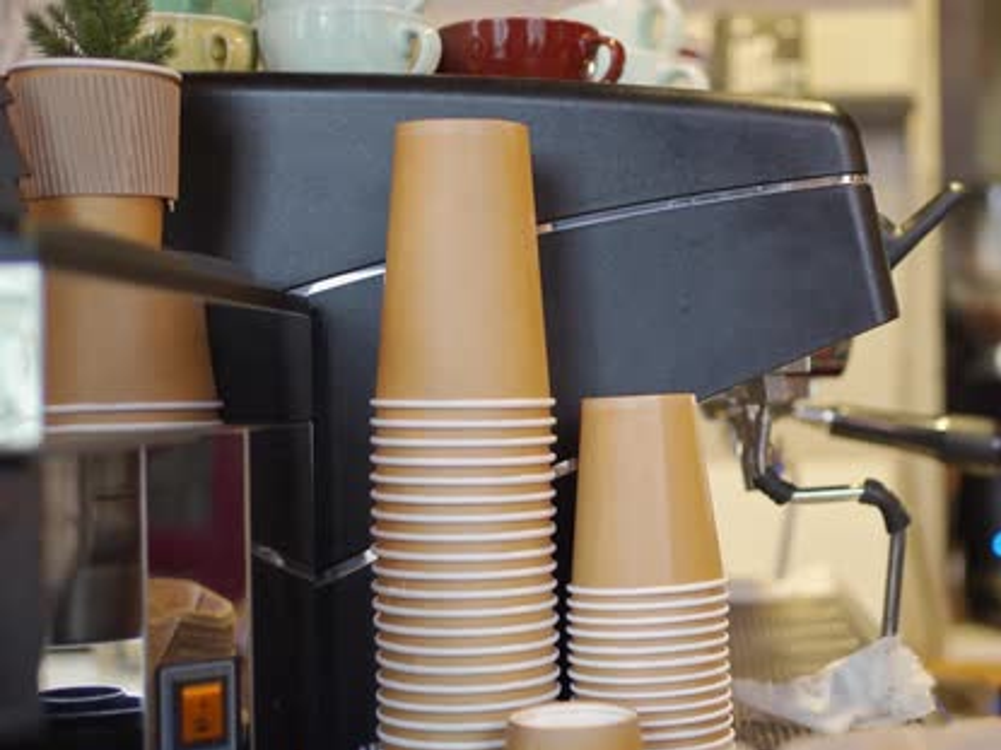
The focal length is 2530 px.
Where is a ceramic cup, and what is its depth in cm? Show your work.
Pixel: (531, 49)
Edge pixels: (442, 42), (623, 56)
Apparent size = √((623 - 442)² + (56 - 42)²) = 182 px
Physical size ≈ 10.4 cm
Depth = focal length × physical size / apparent size = 2530 × 10.4 / 182 = 144.6 cm
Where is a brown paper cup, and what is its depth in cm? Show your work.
Pixel: (461, 266)
Edge pixels: (461, 121), (461, 396)
Apparent size = 396 - 121 = 275 px
Physical size ≈ 13.6 cm
Depth = focal length × physical size / apparent size = 2530 × 13.6 / 275 = 125.1 cm
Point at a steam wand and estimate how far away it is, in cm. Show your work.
Pixel: (789, 493)
Edge pixels: (729, 401), (903, 575)
Apparent size = √((903 - 729)² + (575 - 401)²) = 246 px
Physical size ≈ 15.4 cm
Depth = focal length × physical size / apparent size = 2530 × 15.4 / 246 = 158.4 cm
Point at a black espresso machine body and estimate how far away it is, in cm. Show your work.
Pixel: (616, 264)
Edge pixels: (254, 546), (847, 119)
Apparent size = √((847 - 254)² + (546 - 119)²) = 731 px
Physical size ≈ 40.2 cm
Depth = focal length × physical size / apparent size = 2530 × 40.2 / 731 = 139.1 cm
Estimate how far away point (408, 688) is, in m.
1.229
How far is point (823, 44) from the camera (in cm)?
296.0
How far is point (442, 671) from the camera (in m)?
1.223
